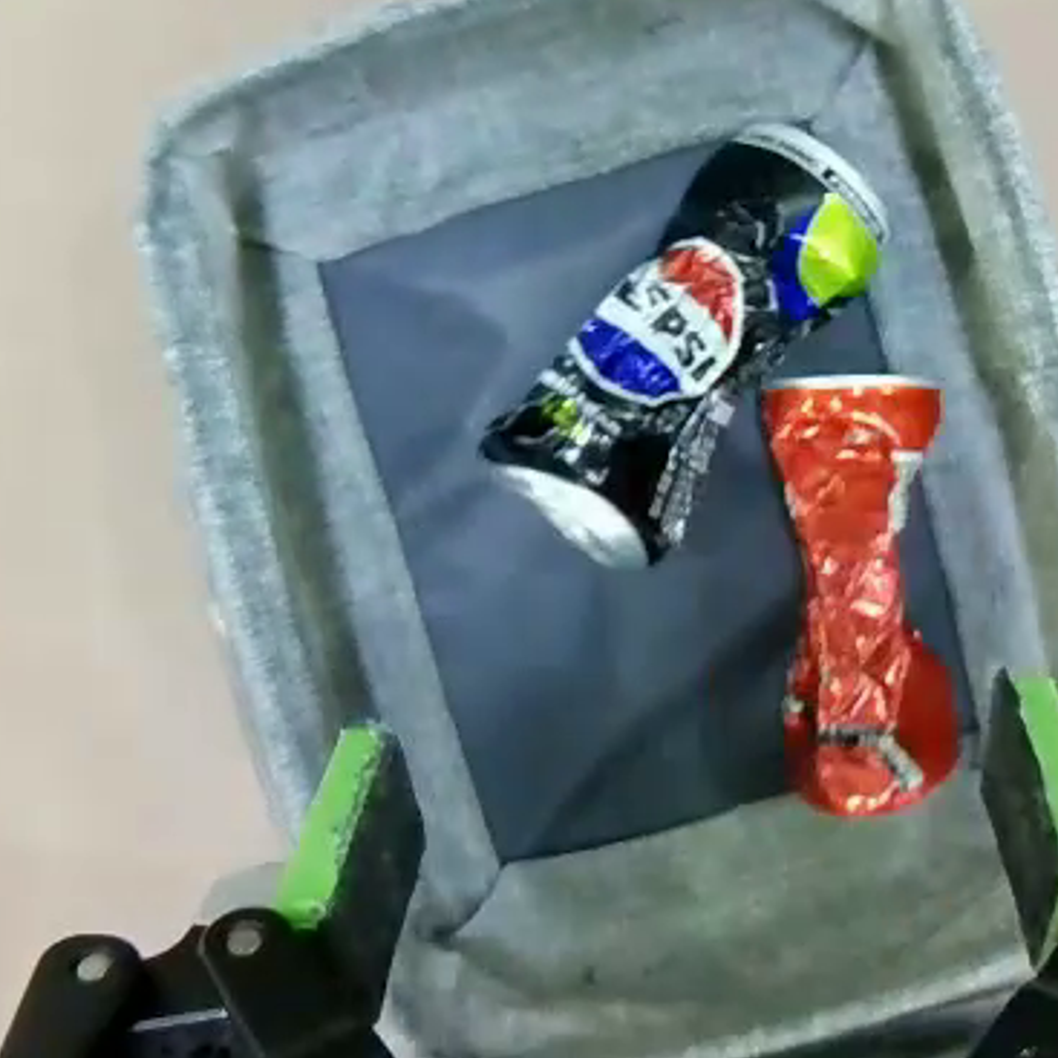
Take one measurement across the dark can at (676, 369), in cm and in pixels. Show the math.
Physical size ≈ 12.9 cm
Endpoints: (554, 519), (846, 162)
Size in pixels = √((846 − 554)² + (519 − 162)²) = 461 px
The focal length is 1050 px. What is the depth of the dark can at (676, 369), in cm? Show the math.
Distance from the camera = focal length × physical size / size in pixels = 1050 × 12.9 / 461 = 29.4 cm
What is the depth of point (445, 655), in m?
0.323
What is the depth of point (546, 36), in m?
0.283
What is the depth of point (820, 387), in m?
0.273
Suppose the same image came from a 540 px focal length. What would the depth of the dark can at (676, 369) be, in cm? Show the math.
Distance from the camera = focal length × physical size / size in pixels = 540 × 12.9 / 461 = 15.1 cm
